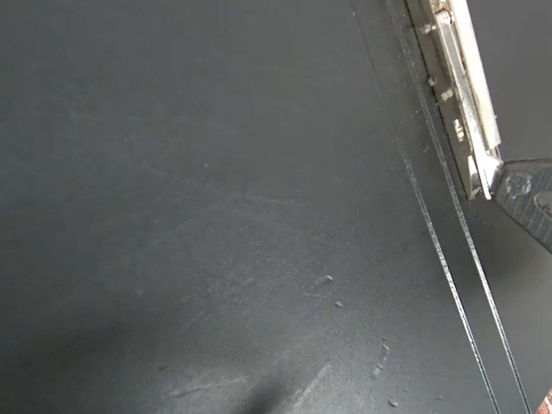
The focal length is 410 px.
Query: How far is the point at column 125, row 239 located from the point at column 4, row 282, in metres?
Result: 0.025 m
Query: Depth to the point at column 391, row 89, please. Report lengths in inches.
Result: 6.1 in
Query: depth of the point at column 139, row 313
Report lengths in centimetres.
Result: 10.3 cm
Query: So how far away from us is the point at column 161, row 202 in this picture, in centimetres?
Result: 10.9 cm
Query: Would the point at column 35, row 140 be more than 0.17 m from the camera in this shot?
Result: no
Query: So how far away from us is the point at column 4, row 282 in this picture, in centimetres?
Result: 9.1 cm
